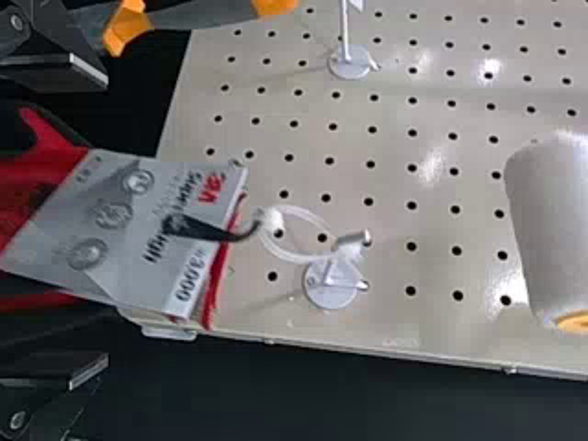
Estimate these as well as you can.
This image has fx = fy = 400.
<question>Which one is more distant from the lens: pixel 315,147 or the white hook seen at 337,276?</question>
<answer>pixel 315,147</answer>
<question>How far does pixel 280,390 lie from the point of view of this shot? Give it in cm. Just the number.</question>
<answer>28.0</answer>
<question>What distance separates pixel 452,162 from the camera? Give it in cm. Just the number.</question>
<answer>28.0</answer>
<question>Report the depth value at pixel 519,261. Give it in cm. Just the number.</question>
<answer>25.3</answer>
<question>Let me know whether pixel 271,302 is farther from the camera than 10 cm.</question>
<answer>yes</answer>
